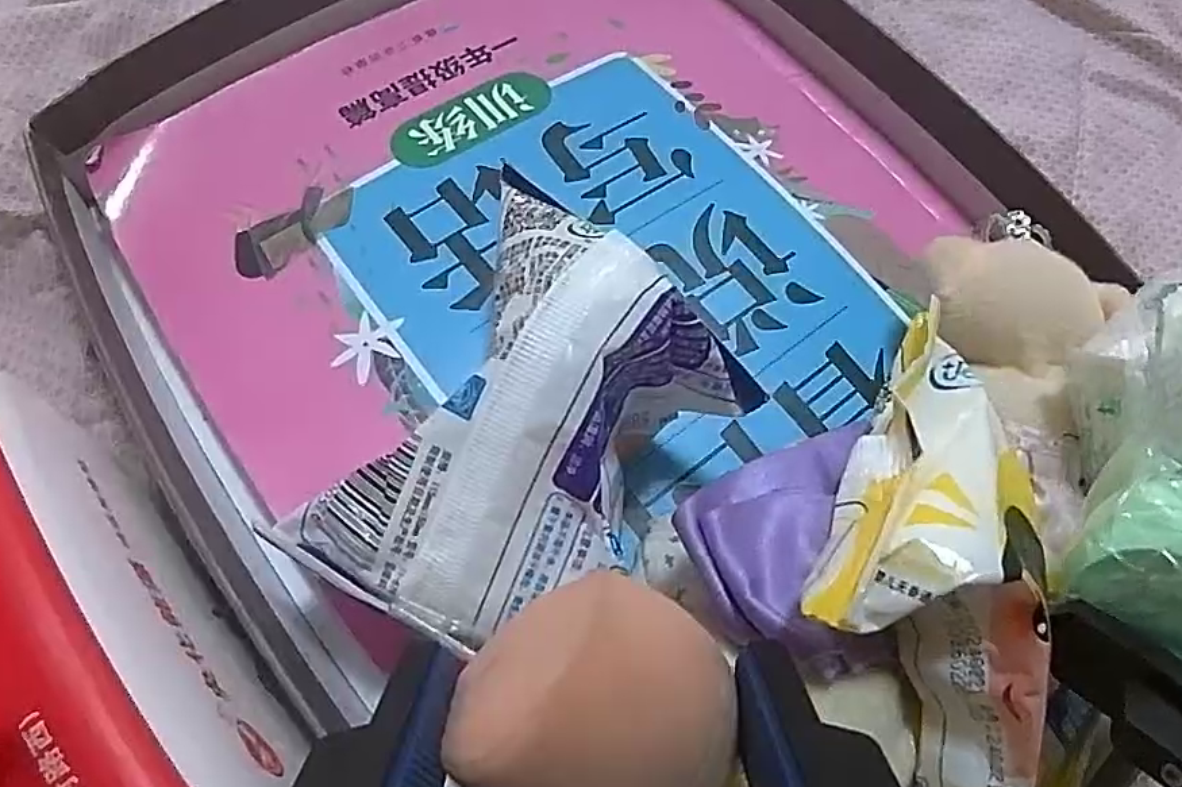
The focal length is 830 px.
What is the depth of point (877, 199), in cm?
23.1
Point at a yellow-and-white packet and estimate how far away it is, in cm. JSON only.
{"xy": [921, 525], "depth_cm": 12.4}
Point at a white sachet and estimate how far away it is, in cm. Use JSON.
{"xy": [530, 444], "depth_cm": 14.0}
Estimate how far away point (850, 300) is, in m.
0.215
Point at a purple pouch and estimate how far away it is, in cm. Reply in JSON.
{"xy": [759, 525], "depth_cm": 13.9}
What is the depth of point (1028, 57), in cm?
25.6
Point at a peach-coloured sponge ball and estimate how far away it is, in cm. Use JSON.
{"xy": [591, 721], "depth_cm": 9.6}
